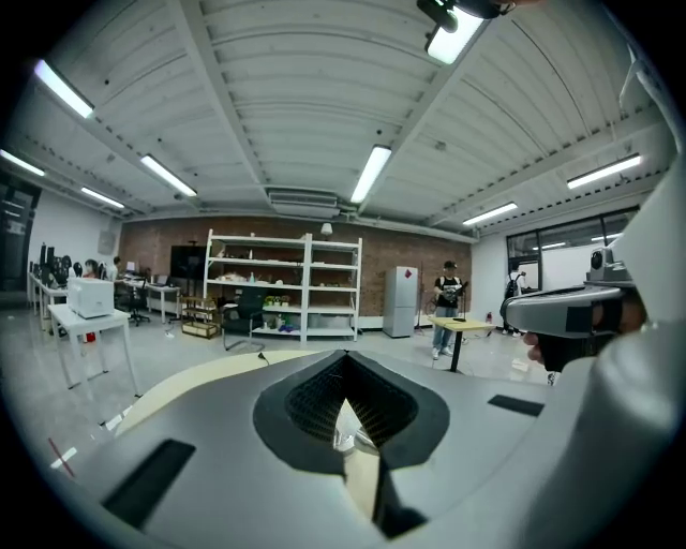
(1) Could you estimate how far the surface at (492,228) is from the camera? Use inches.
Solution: 138.4 in.
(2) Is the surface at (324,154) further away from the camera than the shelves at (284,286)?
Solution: No.
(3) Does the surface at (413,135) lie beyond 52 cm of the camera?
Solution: Yes.
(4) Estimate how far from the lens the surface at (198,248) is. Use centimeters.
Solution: 255.9 cm.
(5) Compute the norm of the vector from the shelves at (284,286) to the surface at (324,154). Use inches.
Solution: 84.8 in.
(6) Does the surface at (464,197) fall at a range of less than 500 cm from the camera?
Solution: Yes.
